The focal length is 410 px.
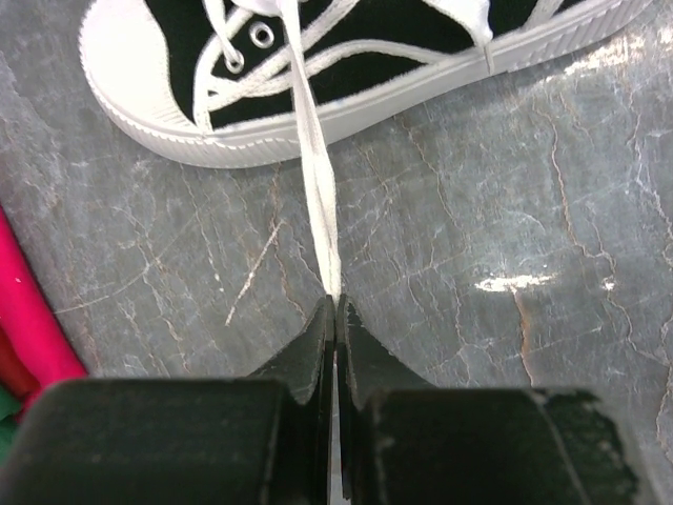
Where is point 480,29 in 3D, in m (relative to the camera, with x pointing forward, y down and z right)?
(0.135, -0.074, 0.045)

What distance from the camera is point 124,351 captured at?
24.5cm

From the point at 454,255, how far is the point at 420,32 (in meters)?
0.098

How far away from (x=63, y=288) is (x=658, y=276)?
31.6 centimetres

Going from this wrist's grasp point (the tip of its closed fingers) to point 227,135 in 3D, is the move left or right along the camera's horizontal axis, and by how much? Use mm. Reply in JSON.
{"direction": "left", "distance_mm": 48}

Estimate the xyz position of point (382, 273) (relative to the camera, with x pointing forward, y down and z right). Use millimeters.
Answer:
(203, 9, 20)

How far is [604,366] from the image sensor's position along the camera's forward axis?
18.4 cm

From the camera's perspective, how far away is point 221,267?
0.735ft

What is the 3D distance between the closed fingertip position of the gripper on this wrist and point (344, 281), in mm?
59

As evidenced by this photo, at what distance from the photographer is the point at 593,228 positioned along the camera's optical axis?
0.180 metres

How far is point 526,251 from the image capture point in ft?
0.613

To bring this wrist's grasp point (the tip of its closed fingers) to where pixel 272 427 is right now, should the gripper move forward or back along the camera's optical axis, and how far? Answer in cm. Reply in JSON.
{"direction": "back", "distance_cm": 11.4}

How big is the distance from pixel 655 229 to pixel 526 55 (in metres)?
0.092

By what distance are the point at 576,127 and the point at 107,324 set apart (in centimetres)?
26.9

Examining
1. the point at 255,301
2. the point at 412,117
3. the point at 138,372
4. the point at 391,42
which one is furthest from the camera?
the point at 138,372

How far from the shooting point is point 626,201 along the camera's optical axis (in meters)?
0.176

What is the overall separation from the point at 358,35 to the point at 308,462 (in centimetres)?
13.6

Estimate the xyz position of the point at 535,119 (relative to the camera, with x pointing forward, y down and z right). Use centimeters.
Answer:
(18.1, -5.9, 8.5)

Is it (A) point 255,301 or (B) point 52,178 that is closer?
(A) point 255,301

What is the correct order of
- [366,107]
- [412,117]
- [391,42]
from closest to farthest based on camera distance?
1. [391,42]
2. [366,107]
3. [412,117]

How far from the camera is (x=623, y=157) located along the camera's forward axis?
174 millimetres

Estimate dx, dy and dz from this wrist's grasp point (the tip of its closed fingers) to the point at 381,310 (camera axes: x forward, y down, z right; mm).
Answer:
(56, 10, 21)

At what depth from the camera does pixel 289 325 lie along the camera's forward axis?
218 mm

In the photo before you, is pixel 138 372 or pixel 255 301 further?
pixel 138 372

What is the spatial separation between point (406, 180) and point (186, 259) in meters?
0.127

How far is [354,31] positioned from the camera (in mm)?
141
